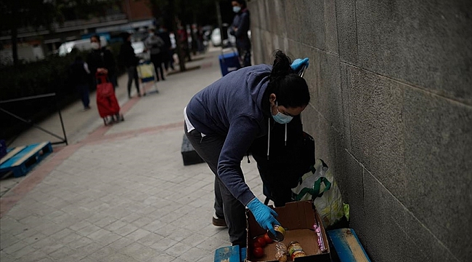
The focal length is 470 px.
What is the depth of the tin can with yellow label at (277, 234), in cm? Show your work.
Opposite edges: (267, 233), (285, 233)
Physical size: about 10.9 cm
Apparent size = 285 - 267 = 18 px
Depth = focal length * physical size / apparent size = 470 * 10.9 / 18 = 284.6 cm
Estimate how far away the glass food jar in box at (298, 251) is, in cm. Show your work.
Opposite edges: (290, 241), (299, 257)
Physical size: about 11.3 cm
Apparent size = sqrt((299 - 290)^2 + (257 - 241)^2) = 18 px
Depth = focal length * physical size / apparent size = 470 * 11.3 / 18 = 295.1 cm
